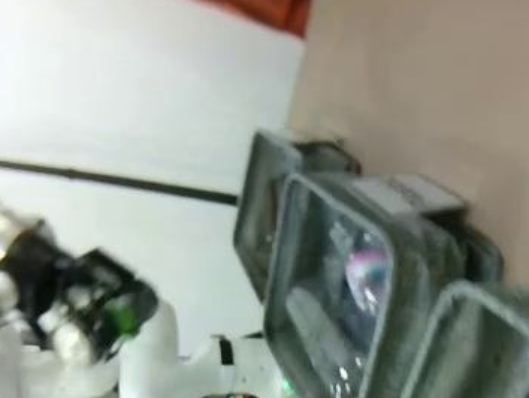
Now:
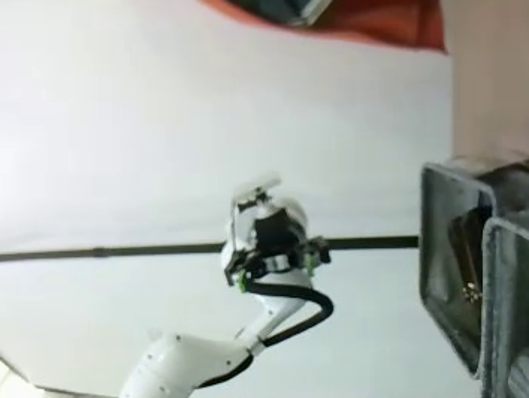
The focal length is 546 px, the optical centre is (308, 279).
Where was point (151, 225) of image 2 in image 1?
[6, 142]
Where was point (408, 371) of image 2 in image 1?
[214, 322]
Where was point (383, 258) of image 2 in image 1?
[203, 208]
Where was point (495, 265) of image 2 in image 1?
[289, 211]
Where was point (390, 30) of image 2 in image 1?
[261, 10]
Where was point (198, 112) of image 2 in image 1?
[72, 46]
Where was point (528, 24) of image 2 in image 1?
[367, 33]
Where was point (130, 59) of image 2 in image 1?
out of view
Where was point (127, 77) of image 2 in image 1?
[18, 0]
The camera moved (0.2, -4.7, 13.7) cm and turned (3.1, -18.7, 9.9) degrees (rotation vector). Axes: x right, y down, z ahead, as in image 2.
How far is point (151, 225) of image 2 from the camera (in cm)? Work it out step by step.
Match in image 1: (6, 142)
Lens distortion: too large to triangulate
Estimated depth ≈ 134.9 cm
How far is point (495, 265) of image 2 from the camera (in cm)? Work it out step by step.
Match in image 1: (289, 211)
Lens distortion: too large to triangulate
Estimated depth ≈ 49.1 cm
